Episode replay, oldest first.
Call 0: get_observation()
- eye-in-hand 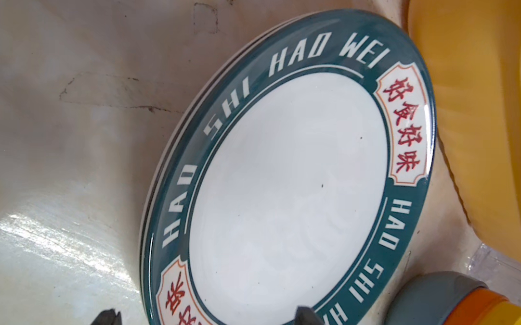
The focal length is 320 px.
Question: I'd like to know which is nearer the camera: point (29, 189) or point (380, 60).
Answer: Point (29, 189).

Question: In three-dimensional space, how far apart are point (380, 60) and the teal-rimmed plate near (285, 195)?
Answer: 8.4 cm.

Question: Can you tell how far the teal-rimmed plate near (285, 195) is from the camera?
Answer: 18.7 cm.

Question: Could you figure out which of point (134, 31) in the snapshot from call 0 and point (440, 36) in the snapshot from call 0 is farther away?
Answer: Point (440, 36) in the snapshot from call 0.

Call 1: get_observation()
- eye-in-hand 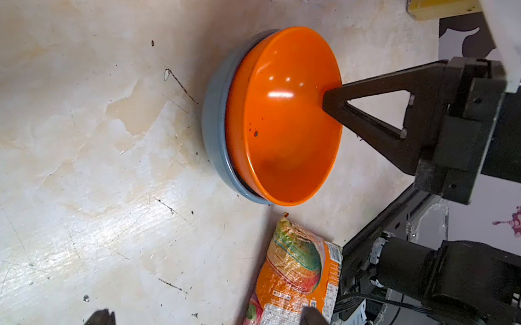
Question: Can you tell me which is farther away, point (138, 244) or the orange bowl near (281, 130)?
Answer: The orange bowl near (281, 130).

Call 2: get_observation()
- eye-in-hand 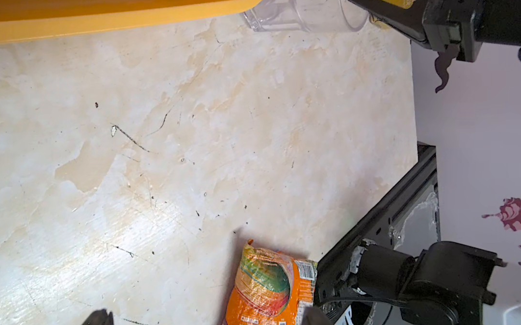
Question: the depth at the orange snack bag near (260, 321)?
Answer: 31.0 cm.

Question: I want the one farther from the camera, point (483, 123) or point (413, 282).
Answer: Point (483, 123).

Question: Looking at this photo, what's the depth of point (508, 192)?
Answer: 66.1 cm.

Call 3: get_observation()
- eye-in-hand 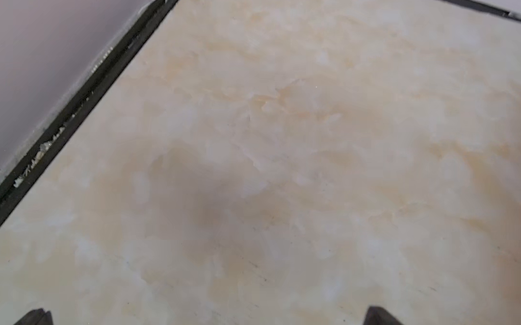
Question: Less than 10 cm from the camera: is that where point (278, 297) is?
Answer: No.

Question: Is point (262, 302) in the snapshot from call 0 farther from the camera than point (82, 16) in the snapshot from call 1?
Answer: Yes.

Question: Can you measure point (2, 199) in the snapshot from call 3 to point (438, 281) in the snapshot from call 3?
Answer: 35.0 cm.

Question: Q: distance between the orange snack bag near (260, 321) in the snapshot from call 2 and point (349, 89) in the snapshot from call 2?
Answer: 29.3 cm.

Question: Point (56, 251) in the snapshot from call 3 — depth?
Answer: 21.1 cm.

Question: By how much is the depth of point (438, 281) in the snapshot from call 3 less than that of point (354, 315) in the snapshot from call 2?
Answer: 25.5 cm.

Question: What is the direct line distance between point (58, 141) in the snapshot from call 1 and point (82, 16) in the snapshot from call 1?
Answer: 6.8 cm.

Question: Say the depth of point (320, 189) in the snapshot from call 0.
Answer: 20.4 cm.

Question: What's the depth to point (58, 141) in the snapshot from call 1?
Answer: 16.4 cm.

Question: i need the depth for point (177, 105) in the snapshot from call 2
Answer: 25.8 cm.

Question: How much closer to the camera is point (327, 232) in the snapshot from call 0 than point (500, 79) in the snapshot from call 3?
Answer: 12.7 cm.

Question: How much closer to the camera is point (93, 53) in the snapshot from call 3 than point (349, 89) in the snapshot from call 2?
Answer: 13.1 cm.

